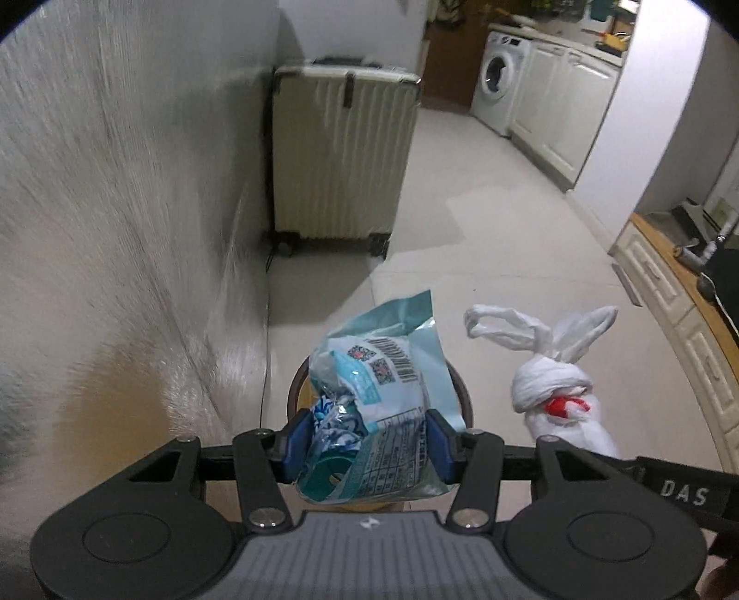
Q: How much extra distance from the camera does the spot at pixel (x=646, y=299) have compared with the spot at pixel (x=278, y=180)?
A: 31.9 centimeters
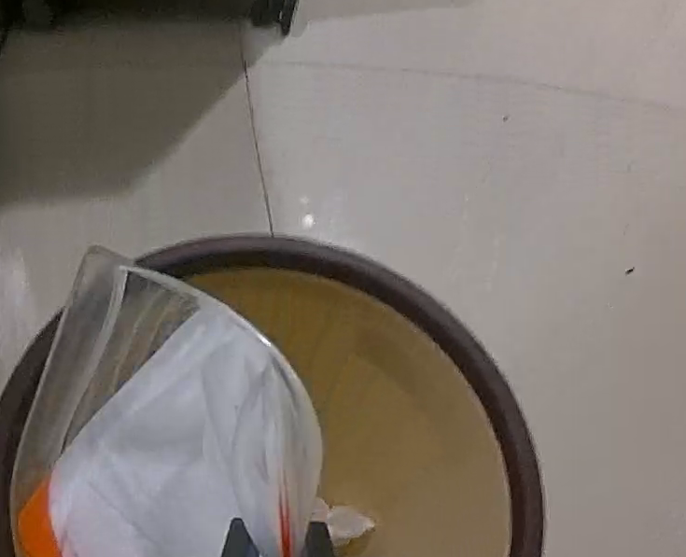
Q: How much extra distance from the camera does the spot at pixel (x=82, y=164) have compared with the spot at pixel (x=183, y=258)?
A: 32.5 centimeters
